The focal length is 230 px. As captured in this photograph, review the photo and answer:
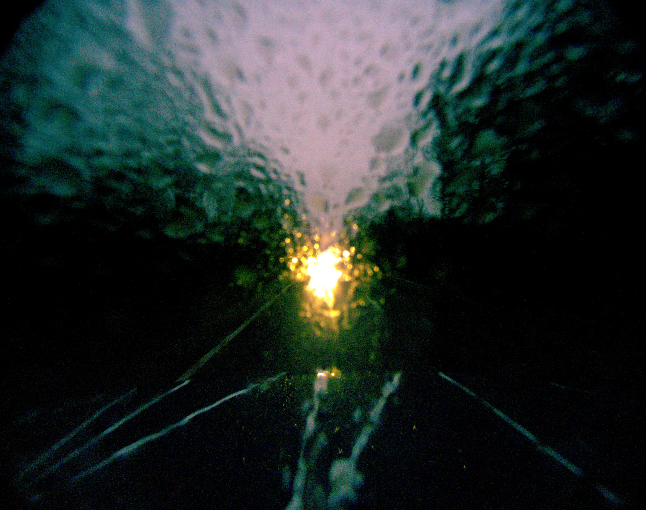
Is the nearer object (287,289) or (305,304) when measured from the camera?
(305,304)

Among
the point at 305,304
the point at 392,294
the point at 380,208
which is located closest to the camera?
the point at 305,304

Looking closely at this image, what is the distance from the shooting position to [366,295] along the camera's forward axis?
897 cm

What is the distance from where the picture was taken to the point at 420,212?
4032cm

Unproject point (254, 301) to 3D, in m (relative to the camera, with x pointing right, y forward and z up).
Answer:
(-2.65, 8.63, -1.69)

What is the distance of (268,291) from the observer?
36.6ft

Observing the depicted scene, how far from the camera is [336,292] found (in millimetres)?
9799

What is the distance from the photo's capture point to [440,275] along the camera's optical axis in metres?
21.6

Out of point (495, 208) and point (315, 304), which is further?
point (495, 208)

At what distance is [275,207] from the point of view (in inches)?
1578

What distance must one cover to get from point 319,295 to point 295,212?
42564mm

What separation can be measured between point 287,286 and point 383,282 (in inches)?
218

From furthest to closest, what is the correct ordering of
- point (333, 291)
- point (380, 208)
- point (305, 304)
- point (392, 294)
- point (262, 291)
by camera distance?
point (380, 208) → point (262, 291) → point (333, 291) → point (392, 294) → point (305, 304)

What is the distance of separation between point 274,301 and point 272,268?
23.5m

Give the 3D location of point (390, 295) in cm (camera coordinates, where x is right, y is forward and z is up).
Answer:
(261, 892, -151)

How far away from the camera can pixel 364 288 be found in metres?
10.5

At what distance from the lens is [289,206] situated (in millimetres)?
50584

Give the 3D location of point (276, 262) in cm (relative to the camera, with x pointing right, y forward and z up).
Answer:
(-788, 3704, -74)

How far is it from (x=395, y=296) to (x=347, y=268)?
16824 millimetres

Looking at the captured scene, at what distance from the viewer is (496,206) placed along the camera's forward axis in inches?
682

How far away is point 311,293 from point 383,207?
44921 mm

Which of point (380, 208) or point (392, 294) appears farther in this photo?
point (380, 208)

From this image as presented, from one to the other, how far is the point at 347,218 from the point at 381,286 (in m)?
68.4
